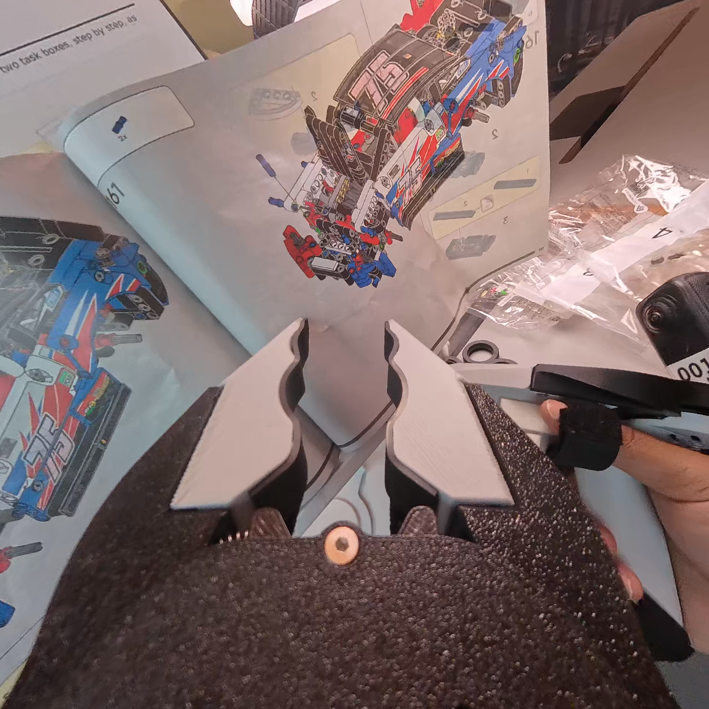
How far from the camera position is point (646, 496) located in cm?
24.1

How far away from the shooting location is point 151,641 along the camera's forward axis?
0.135 feet

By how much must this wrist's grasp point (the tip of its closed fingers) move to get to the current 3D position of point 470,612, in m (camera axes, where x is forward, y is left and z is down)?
(-0.108, -0.017, 0.053)

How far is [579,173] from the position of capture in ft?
1.70

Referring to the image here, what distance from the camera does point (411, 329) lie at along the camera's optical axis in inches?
7.46

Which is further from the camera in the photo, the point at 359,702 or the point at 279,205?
the point at 279,205

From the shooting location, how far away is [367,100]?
165mm

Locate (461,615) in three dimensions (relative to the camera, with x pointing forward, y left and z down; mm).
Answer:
(44, -16, 39)

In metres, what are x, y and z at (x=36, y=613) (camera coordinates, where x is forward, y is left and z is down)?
(0.127, 0.135, 0.110)

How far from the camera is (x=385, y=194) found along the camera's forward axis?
184mm

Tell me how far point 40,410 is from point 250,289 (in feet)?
0.32

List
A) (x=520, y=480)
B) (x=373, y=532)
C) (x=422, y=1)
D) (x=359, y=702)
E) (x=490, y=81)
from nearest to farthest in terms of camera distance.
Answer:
(x=359, y=702), (x=520, y=480), (x=422, y=1), (x=490, y=81), (x=373, y=532)

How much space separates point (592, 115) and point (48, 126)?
930mm

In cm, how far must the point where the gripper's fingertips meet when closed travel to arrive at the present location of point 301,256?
4.5

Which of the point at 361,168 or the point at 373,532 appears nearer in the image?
the point at 361,168

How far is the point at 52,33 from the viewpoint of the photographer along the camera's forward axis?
0.419 feet

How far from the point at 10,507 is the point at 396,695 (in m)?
0.17

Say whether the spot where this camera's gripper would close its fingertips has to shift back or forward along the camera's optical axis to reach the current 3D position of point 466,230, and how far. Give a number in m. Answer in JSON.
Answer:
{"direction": "forward", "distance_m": 0.066}

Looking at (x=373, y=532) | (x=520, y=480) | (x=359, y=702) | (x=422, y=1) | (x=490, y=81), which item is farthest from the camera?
(x=373, y=532)

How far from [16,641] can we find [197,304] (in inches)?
6.31

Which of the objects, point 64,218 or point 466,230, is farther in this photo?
point 466,230

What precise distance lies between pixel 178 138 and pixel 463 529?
0.566ft

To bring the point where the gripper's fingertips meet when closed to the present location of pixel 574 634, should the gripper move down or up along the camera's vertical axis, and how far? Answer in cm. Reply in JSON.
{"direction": "down", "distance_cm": 5.4}

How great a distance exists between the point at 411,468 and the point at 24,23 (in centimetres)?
23.1

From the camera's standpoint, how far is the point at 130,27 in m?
0.14

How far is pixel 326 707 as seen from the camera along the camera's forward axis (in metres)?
0.04

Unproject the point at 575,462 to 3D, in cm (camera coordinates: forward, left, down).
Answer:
(14.8, -11.0, 5.4)
